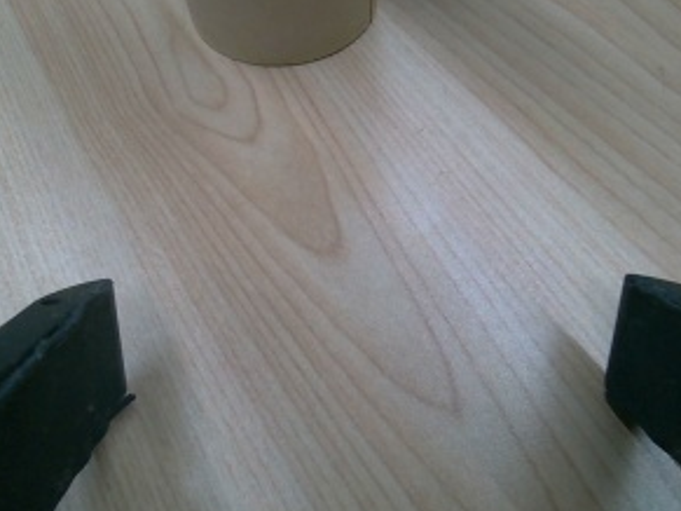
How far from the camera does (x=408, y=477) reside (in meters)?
0.089

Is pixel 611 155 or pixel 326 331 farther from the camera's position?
pixel 611 155

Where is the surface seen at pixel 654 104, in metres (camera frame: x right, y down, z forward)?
(0.080, -0.038, 0.132)

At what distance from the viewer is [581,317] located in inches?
4.11

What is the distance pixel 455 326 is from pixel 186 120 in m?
0.080

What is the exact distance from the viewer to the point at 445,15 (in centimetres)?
14.5

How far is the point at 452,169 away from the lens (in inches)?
4.74

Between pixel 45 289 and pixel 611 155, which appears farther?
pixel 611 155

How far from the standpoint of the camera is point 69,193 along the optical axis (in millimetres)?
113

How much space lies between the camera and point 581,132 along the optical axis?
127 mm

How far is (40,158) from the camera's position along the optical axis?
118mm

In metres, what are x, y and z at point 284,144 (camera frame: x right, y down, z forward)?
(-0.014, -0.027, 0.122)

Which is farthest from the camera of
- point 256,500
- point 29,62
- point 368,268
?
point 29,62

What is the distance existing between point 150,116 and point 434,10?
8.5cm

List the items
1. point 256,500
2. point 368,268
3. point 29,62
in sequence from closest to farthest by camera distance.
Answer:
point 256,500, point 368,268, point 29,62

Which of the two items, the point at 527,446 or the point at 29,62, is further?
the point at 29,62

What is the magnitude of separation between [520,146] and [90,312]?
0.101 meters

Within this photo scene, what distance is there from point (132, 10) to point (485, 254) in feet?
0.390

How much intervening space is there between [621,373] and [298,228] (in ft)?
0.217

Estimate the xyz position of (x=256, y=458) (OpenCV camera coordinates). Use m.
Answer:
(-0.015, 0.036, 0.089)

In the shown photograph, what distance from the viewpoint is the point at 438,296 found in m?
0.105

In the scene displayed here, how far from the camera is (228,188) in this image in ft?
0.379

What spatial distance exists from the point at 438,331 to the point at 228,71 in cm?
8.6
